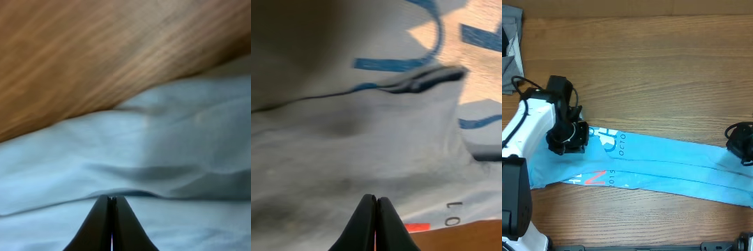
When point (x=62, y=52) and point (x=40, y=236) are compared by distance to the camera, the closer is point (x=62, y=52).
The photo places the light-blue T-shirt near (x=204, y=139) at a depth of 16 centimetres.
Measured from the camera, point (x=65, y=219) is 22 centimetres away.
